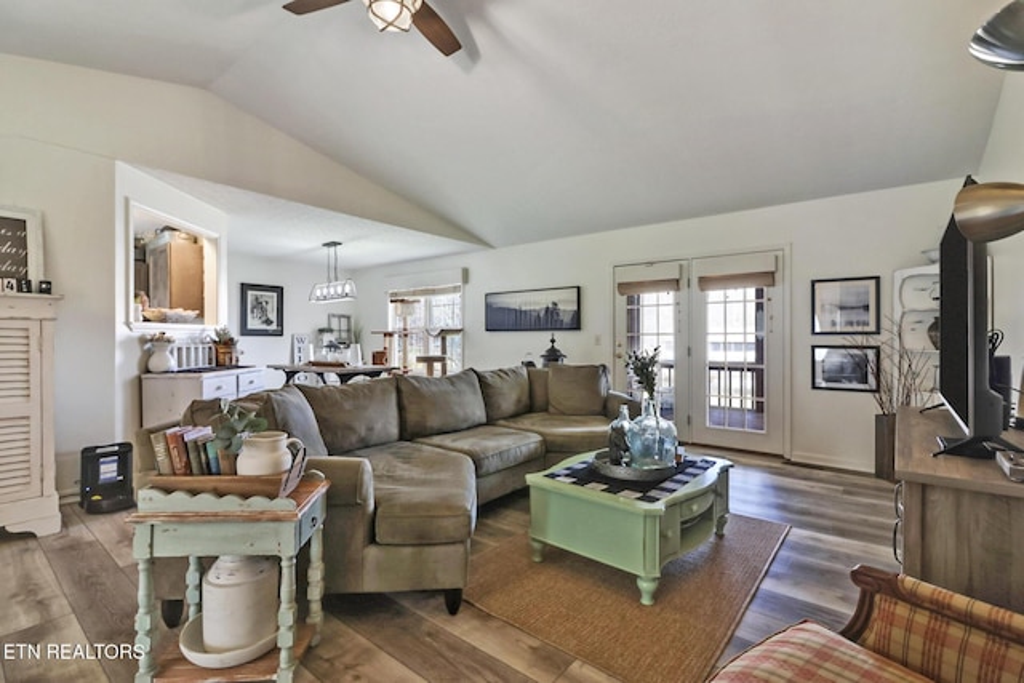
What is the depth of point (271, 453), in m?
1.46
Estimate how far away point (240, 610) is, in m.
1.49
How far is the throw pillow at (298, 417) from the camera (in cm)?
220.9
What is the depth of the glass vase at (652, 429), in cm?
236.5
